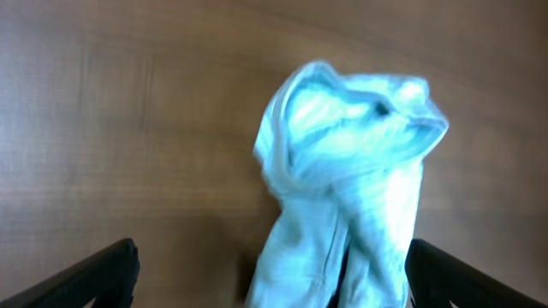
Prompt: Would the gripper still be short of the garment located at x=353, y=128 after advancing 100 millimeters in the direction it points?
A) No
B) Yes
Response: B

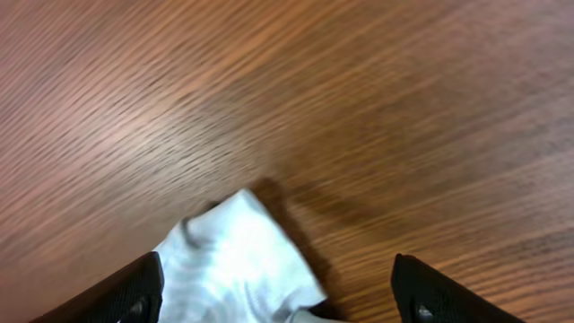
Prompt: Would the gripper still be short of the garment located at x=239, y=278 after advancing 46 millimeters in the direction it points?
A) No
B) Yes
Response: A

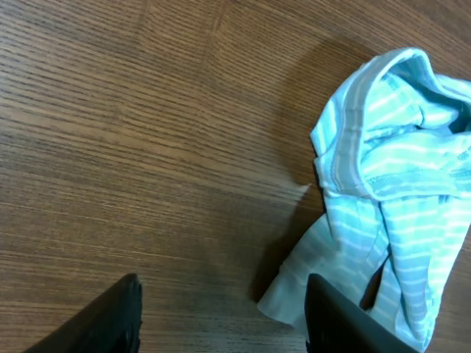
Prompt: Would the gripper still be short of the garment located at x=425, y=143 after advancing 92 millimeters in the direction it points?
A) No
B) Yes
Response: B

